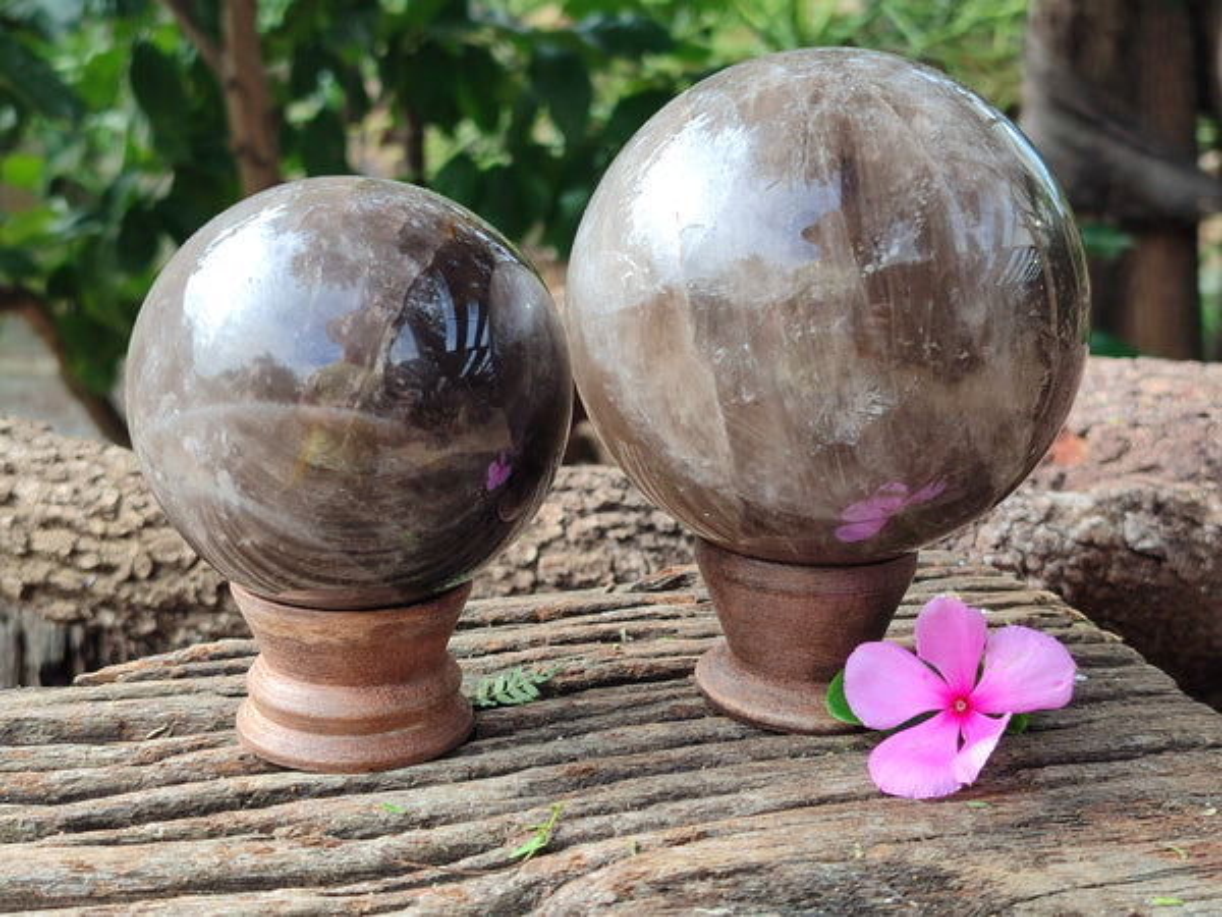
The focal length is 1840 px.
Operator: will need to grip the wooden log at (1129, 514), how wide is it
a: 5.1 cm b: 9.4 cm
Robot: b
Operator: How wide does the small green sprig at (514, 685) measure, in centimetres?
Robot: 0.8 cm
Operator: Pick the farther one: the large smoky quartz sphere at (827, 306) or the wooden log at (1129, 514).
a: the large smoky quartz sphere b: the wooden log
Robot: b
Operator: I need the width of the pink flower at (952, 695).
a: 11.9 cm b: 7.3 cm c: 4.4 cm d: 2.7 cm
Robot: c
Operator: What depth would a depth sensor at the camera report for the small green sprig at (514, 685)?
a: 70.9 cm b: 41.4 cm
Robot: b
